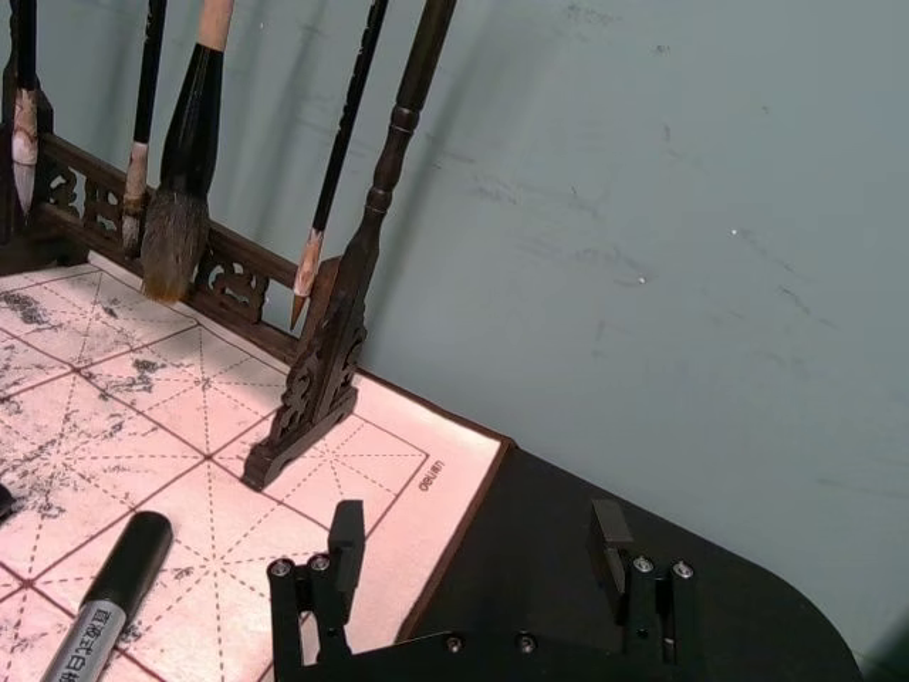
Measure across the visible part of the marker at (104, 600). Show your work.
Real span ≈ 2.0 cm
Edge pixels: (88, 591), (134, 616)
Span in the image = √((134 − 88)² + (616 − 591)²) = 52 px
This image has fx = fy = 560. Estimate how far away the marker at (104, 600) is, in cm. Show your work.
Distance from the camera = focal length × real span ÷ span in the image = 560 × 2.0 ÷ 52 = 21.5 cm
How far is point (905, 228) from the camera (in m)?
0.331
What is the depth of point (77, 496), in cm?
26.6
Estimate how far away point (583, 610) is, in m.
0.309
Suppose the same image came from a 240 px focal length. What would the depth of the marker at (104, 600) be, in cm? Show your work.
Distance from the camera = focal length × real span ÷ span in the image = 240 × 2.0 ÷ 52 = 9.2 cm
